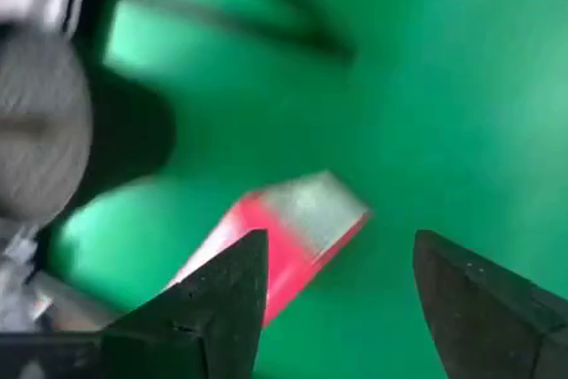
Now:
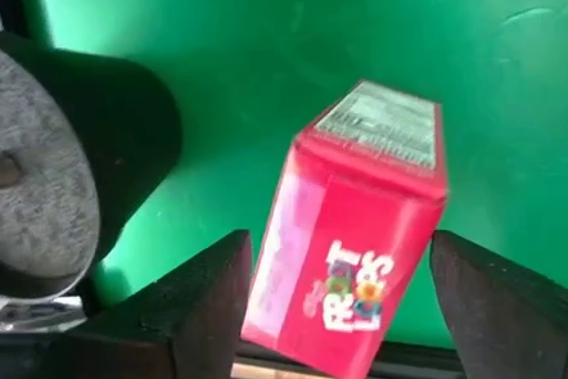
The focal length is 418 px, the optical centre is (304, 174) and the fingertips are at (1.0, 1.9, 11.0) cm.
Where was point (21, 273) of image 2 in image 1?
[5, 203]
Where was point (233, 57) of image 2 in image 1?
[230, 112]
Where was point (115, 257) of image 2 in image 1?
[77, 226]
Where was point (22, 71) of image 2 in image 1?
[76, 67]
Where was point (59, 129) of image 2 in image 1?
[83, 111]
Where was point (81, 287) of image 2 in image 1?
[41, 235]
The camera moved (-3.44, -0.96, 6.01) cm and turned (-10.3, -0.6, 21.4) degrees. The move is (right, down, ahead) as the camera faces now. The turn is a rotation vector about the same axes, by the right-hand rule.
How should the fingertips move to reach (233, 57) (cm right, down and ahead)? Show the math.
Match in image 1: (230, 112)
Lens distortion: small
With the camera's turn undone = (230, 112) rotated by (10.3, 0.6, -21.4) degrees = (199, 67)
Parallax in x = 199 − 233 = -34 px
Pixels from centre = 199 − 304 = -105 px
Depth = (focal length × move right − pixels from centre × move ahead) / parallax = (418 × (-3.44) − (-105) × 6.01) / (-34) = (-1437.92 − (-631.05)) / (-34) = -806.87 / (-34) = 23.7 cm
Right of the camera = (x − centre x) × depth / focal length = (233 − 304) × 23.7 / 418 = -4.0 cm
Down from the camera = (y − centre y) × depth / focal length = (57 − 174) × 23.7 / 418 = -6.6 cm
From the fingertips = (right, down, depth) − fingertips = (-4.0, -6.6, 23.7) − (1.0, 1.9, 11.0) = (-5.0, -8.5, 12.7) cm
Is that point where the fingertips would close? no
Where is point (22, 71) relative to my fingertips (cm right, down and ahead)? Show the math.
Match in image 1: (76, 67)
Lens distortion: small, but the parallax is too slight for a reliable depth
Depth ≈ 15.3 cm
Right of the camera ≈ -10.5 cm
Down from the camera ≈ -3.8 cm
From the fingertips = (right, down, depth) − fingertips = (-10.5, -3.8, 15.3) − (1.0, 1.9, 11.0) = (-11.5, -5.7, 4.3) cm
Is that point where the fingertips would close? no
